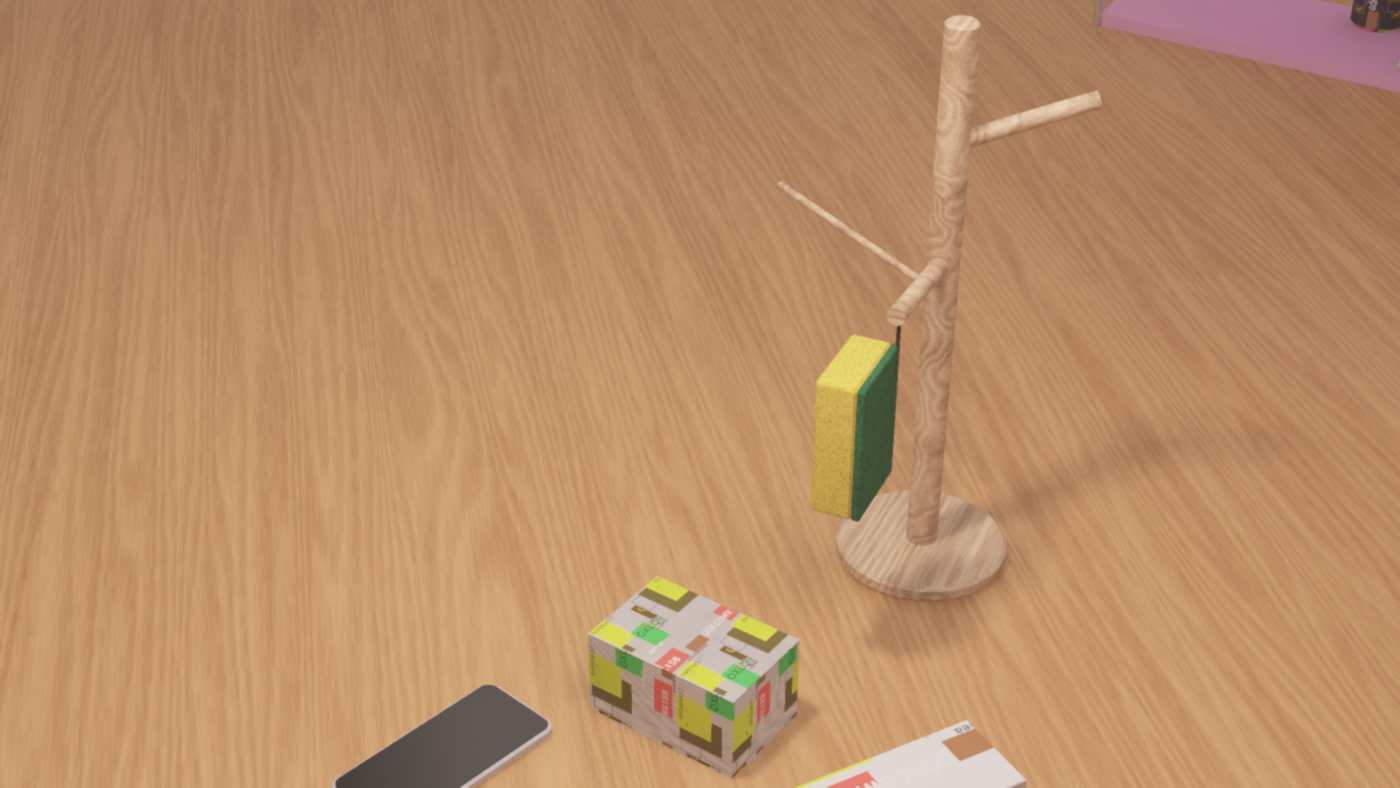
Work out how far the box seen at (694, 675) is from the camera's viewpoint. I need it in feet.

About 4.3 ft.

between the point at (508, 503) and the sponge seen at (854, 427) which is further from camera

The point at (508, 503).

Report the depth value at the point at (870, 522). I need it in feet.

About 5.1 ft.

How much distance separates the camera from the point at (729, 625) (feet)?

About 4.5 ft.

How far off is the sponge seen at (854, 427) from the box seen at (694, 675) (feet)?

About 0.7 ft.

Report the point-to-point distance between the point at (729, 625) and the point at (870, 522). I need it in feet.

About 0.8 ft.

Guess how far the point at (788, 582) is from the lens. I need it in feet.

About 5.0 ft.

